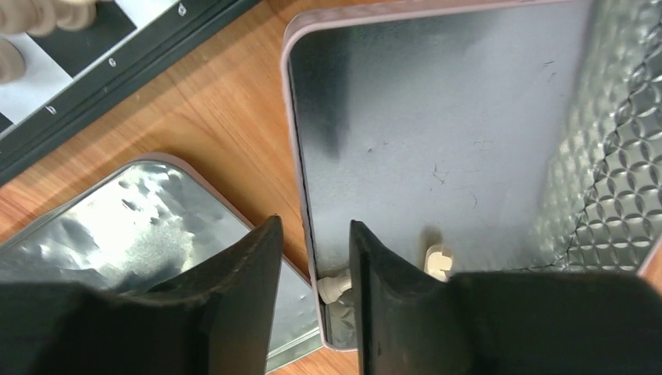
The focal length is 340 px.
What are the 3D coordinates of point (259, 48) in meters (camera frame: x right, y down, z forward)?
(-0.030, -0.061, 0.149)

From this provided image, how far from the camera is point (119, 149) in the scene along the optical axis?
0.557 ft

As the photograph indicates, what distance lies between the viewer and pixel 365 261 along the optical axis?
0.309ft

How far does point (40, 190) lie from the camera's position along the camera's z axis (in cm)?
17.8

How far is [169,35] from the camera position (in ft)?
0.411

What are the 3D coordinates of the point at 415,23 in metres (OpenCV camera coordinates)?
(0.038, -0.071, 0.145)

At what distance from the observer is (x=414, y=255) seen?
219 millimetres

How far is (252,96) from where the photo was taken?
0.524 feet

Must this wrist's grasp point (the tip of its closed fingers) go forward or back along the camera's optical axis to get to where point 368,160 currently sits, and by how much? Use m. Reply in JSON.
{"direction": "forward", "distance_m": 0.030}

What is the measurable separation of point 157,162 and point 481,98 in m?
0.165

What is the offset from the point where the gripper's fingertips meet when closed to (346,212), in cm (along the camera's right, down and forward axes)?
(1.7, -0.3, 4.6)

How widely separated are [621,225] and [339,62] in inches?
7.02

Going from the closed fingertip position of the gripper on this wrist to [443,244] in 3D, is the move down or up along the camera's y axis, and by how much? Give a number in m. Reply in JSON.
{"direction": "down", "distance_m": 0.020}

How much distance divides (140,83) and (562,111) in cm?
20.2

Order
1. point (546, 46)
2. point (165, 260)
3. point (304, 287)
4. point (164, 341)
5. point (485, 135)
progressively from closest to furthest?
point (164, 341)
point (546, 46)
point (485, 135)
point (165, 260)
point (304, 287)

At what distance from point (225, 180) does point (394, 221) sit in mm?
101

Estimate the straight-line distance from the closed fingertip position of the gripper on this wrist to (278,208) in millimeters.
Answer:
51

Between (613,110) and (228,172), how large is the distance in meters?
0.207

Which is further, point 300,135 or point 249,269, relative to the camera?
point 300,135

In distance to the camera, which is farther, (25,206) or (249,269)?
(25,206)

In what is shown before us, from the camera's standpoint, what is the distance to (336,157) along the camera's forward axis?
176 mm

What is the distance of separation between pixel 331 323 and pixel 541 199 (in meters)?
0.146

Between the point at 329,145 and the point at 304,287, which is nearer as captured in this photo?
the point at 329,145

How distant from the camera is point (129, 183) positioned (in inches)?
6.69

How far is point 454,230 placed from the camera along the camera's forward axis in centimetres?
21.0

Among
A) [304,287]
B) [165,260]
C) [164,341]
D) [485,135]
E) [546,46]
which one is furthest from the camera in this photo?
[304,287]

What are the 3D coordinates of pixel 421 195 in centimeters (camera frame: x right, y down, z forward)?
(5.4, 0.6, 19.4)
